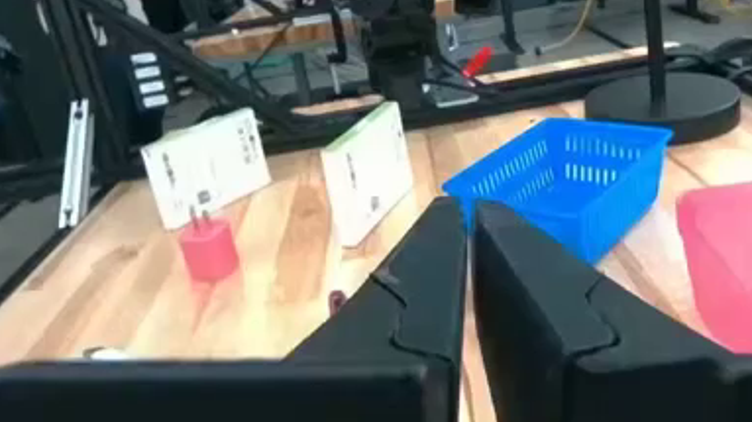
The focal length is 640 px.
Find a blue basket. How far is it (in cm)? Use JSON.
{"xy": [574, 171], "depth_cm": 54.2}
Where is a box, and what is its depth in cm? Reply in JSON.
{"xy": [209, 161], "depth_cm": 62.1}
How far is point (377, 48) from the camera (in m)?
0.75
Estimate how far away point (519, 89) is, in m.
0.79
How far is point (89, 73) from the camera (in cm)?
72.1
